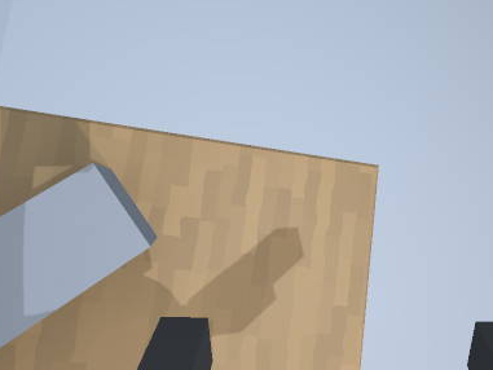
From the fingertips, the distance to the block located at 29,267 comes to 12.7 cm.
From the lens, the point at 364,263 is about 24.0 cm away.
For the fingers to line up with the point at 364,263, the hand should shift 2.7 cm to the right.
